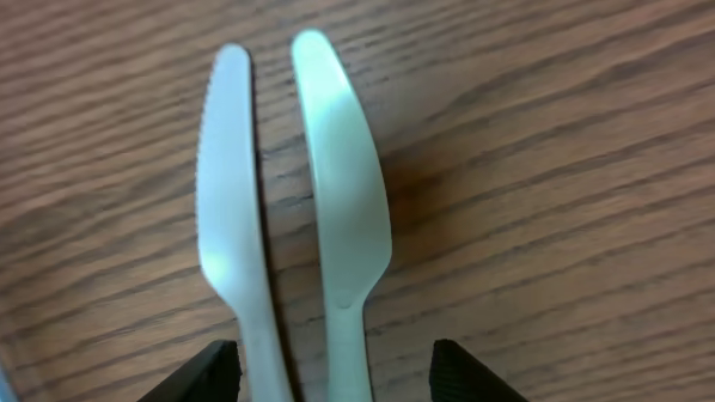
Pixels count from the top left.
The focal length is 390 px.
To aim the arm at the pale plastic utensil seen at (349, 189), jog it 0.6 cm right and 2.8 cm up.
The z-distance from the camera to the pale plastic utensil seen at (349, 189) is 11.9 cm.
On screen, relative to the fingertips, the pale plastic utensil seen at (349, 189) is higher.
